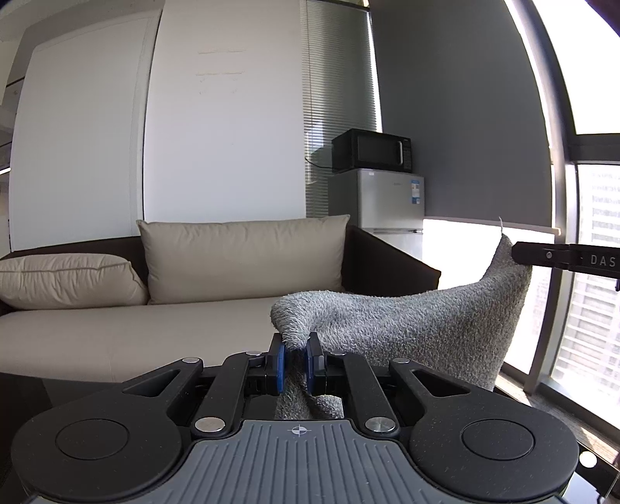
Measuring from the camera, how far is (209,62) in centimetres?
131.2

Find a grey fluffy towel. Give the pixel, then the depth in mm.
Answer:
(407, 330), 168 mm

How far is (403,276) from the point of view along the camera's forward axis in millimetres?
1070

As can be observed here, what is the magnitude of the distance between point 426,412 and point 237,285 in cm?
122.0

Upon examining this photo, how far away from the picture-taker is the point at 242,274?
1244mm

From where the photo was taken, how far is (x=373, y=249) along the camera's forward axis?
1.281 m

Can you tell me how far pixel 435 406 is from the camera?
66 millimetres

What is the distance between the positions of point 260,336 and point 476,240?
1181 mm

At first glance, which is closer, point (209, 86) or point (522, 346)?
point (522, 346)

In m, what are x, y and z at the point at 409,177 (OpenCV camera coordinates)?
(0.649, -0.566, 1.580)

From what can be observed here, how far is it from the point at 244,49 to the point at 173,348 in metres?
1.650

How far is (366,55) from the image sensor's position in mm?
1953

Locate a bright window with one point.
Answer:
(597,291)

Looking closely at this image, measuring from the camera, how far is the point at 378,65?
185.6 centimetres

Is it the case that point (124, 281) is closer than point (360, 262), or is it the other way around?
point (124, 281)

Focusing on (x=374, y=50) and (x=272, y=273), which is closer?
(x=272, y=273)

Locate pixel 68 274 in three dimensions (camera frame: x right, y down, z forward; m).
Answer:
(-1.004, 0.006, 0.972)

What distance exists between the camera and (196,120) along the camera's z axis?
137.9 cm

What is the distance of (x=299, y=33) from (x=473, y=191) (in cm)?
140.8
